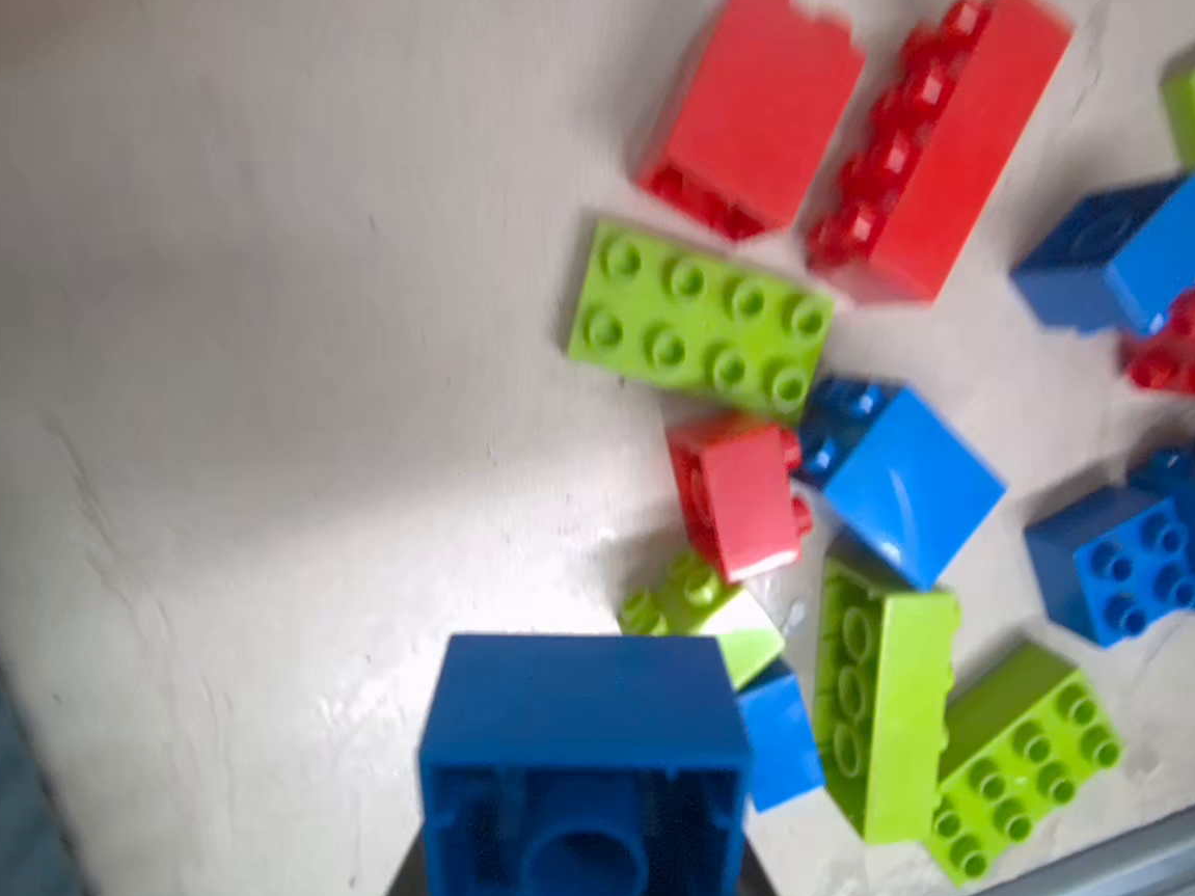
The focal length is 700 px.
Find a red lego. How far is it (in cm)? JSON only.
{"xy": [981, 62], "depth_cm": 15.8}
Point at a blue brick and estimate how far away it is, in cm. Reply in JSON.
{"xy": [1134, 248], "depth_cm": 17.2}
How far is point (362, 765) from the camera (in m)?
0.190
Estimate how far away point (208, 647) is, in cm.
17.9
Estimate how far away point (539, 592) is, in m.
0.189
